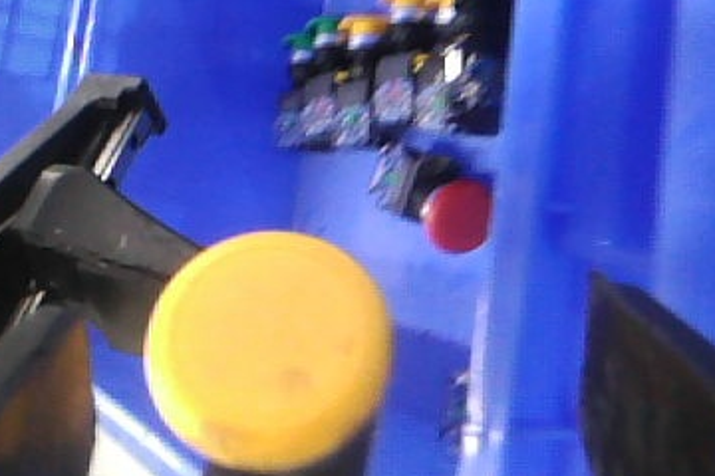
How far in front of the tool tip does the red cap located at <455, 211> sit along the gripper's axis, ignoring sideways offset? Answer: That'd be 32.9 cm.
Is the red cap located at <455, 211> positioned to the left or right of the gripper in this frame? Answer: Right!
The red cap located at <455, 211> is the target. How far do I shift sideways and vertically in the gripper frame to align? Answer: You'd move 6.3 cm to the right and 14.6 cm down.
